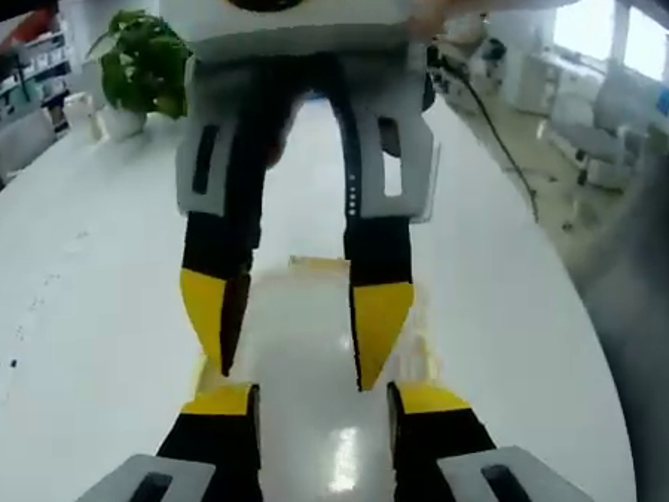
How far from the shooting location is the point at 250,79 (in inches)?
3.91

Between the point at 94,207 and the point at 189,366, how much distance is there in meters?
0.36

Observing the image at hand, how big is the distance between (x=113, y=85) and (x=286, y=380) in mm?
590

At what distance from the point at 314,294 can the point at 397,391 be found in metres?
0.18

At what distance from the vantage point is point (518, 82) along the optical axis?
2648 mm

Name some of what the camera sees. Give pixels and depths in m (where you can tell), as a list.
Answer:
- potted plant [144,60]: 0.407 m
- yellow latch [317,266]
- clear plastic container [317,450]
- white table [60,326]: 0.239 m

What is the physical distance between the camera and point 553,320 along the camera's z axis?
0.784 feet

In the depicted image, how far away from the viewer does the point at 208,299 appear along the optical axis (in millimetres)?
112

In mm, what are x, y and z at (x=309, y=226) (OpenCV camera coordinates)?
(-27, -27, 344)

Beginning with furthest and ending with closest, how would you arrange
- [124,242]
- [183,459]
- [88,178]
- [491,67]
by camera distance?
[491,67] > [88,178] > [124,242] > [183,459]

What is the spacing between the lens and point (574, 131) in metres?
1.27

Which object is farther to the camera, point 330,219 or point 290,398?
point 330,219

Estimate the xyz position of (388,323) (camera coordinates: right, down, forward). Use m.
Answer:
(0.019, 0.025, 0.107)

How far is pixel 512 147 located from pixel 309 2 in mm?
2727

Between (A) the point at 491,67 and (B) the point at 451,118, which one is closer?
(B) the point at 451,118

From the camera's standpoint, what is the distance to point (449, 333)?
9.54 inches

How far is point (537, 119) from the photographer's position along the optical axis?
281.6 cm

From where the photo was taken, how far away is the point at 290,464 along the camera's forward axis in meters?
0.17
